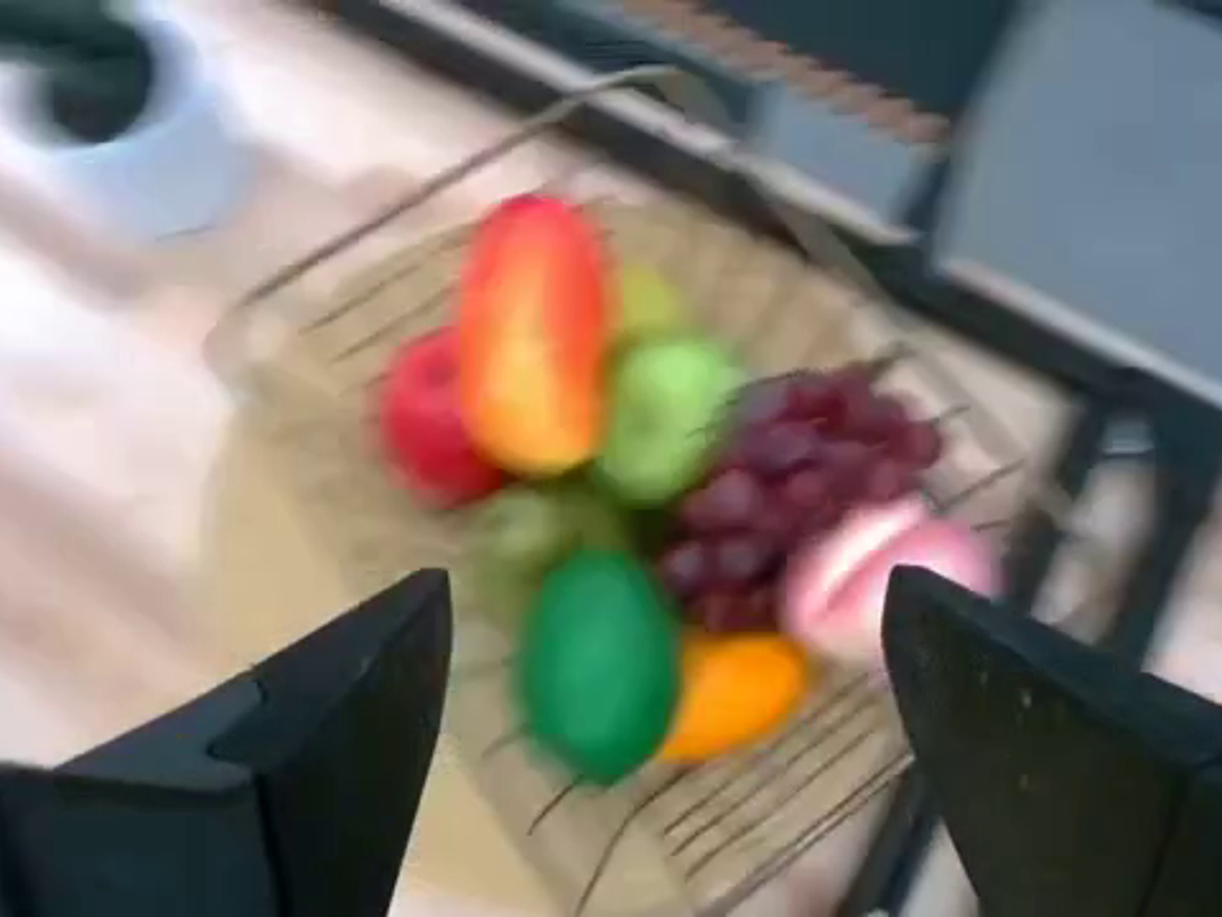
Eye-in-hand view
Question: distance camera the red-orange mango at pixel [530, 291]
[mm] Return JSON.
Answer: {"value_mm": 321}

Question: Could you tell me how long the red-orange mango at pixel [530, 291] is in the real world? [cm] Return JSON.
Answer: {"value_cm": 11}

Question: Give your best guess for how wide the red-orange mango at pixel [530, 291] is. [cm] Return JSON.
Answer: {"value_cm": 6}

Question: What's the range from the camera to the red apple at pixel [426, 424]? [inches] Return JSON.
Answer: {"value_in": 14}

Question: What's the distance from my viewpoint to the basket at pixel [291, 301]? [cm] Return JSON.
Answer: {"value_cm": 46}

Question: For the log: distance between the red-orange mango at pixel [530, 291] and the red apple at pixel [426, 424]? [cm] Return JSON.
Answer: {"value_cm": 8}

